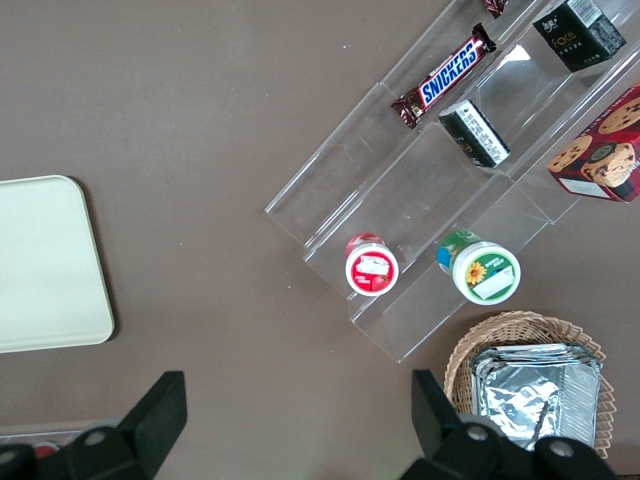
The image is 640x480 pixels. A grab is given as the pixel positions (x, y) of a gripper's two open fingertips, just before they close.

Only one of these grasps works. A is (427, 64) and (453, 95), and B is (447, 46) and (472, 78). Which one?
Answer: B

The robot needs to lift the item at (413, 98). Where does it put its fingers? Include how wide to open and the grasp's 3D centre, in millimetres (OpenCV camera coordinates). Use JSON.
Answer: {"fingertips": [[414, 72], [468, 85]], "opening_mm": 73, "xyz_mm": [153, -212, 502]}

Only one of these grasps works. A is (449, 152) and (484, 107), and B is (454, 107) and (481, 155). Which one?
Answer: A

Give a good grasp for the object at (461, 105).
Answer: [[457, 163], [480, 102]]

